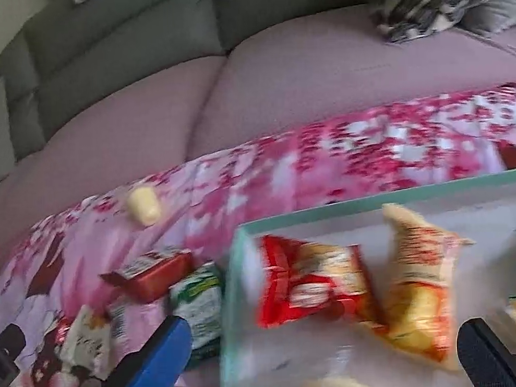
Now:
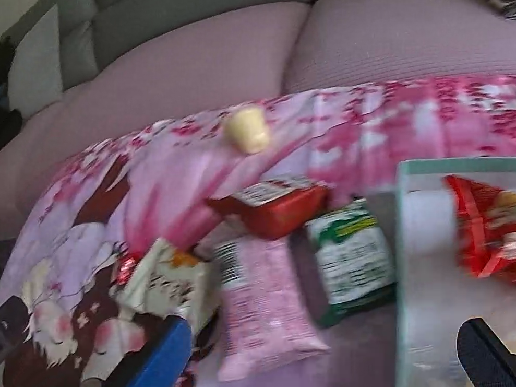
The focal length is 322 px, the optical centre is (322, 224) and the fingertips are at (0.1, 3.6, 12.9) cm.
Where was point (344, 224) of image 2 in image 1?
[194, 285]
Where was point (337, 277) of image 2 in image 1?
[190, 329]
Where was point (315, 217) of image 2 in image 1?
[178, 281]
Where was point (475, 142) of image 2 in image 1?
[325, 189]
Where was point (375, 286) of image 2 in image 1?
[211, 336]
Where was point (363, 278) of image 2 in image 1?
[204, 330]
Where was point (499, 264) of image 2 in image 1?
[291, 314]
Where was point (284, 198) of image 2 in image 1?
[151, 269]
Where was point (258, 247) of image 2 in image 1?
[135, 309]
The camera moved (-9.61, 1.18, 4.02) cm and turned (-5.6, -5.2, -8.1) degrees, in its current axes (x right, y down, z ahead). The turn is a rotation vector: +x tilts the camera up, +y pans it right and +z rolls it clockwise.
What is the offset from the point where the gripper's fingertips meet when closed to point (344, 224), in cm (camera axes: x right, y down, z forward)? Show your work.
Match in image 1: (194, 285)
Lens distortion: too large to triangulate
Estimated depth ≈ 20.5 cm
Right of the camera = (x - centre x) * depth / focal length = (344 - 322) * 20.5 / 322 = 1.4 cm
Down from the camera = (y - centre y) * depth / focal length = (224 - 224) * 20.5 / 322 = 0.0 cm
Offset = (right, down, depth) - fingertips = (1.4, 0.0, 20.5) - (0.1, 3.6, 12.9) = (1.3, -3.6, 7.6) cm
Between the fingers? no
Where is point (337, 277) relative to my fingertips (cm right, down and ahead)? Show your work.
Match in image 1: (190, 329)
Lens distortion: too large to triangulate
Estimated depth ≈ 18.6 cm
Right of the camera = (x - centre x) * depth / focal length = (337 - 322) * 18.6 / 322 = 0.9 cm
Down from the camera = (y - centre y) * depth / focal length = (277 - 224) * 18.6 / 322 = 3.1 cm
Offset = (right, down, depth) - fingertips = (0.9, 3.1, 18.6) - (0.1, 3.6, 12.9) = (0.8, -0.5, 5.7) cm
Between the fingers? no
